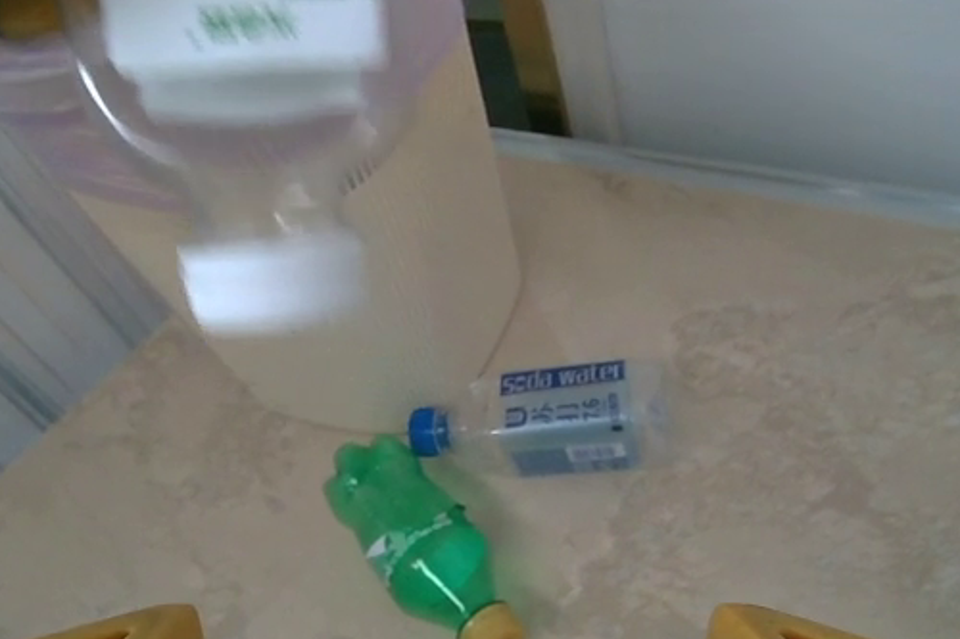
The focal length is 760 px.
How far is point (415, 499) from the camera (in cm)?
42.7
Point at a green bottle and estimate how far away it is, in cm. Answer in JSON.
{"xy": [425, 553], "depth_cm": 40.1}
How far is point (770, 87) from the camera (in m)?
0.63
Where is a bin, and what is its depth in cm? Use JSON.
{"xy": [425, 236], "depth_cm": 44.6}
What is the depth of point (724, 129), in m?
0.69
